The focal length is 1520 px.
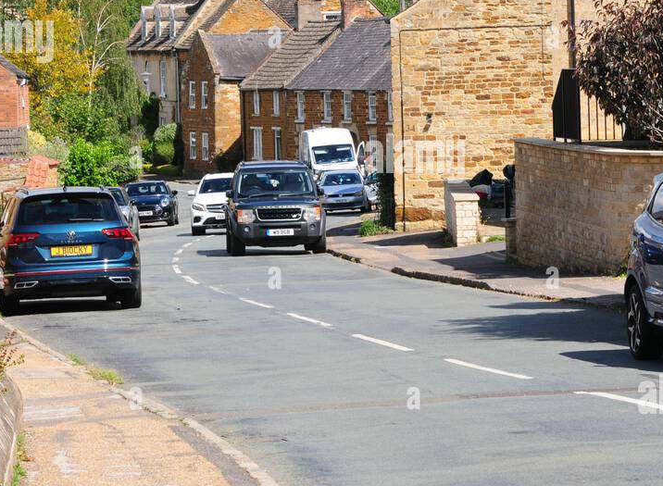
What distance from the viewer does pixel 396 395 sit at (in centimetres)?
1324

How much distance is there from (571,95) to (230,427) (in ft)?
67.5

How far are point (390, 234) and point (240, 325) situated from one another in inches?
909

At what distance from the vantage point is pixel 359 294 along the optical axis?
25.5m

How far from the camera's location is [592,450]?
9907 mm

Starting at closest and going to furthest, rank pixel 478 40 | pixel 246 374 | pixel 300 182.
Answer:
pixel 246 374 < pixel 300 182 < pixel 478 40

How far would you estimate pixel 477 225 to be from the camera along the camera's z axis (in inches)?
1470

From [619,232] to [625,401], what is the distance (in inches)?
496

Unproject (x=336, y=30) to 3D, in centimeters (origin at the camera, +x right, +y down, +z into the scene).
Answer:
(26, -1099, 7846)

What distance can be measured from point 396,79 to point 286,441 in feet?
109

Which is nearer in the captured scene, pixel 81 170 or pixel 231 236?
pixel 231 236

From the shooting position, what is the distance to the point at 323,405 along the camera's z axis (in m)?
12.9

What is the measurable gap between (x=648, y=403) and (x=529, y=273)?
16.7 meters

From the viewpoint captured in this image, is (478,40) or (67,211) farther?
(478,40)

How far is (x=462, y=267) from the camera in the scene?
30.8 metres

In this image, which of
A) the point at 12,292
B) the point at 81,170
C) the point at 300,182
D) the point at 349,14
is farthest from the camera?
the point at 349,14

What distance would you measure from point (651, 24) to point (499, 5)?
57.8ft

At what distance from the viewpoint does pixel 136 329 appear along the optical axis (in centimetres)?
2044

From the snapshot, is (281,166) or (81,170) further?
(81,170)

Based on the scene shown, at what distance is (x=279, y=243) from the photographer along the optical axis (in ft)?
122

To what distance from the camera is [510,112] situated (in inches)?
1735

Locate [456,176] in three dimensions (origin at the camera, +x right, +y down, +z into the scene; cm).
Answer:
(364, -195, 4436)

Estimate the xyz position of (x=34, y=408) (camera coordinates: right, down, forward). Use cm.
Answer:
(-244, 136, 1276)
